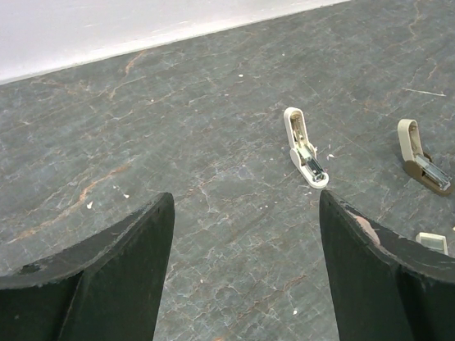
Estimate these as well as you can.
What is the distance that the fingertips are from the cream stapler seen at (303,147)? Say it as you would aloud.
thirteen inches
